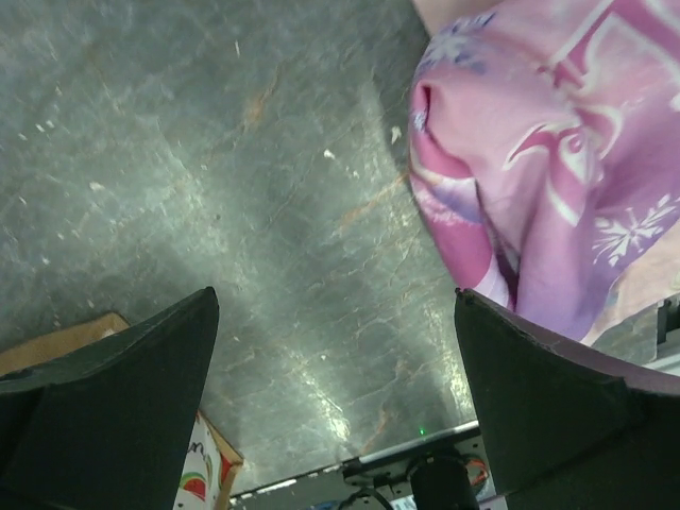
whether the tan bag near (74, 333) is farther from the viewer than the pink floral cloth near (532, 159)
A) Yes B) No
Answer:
A
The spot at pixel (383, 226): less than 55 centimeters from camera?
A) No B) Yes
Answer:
B
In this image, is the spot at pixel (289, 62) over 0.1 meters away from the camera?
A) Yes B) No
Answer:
A
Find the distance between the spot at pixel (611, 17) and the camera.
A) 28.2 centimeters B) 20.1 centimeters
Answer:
B
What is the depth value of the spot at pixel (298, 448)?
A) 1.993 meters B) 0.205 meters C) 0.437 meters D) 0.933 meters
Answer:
C
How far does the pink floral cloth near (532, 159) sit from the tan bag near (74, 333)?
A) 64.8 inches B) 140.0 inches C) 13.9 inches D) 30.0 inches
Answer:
C
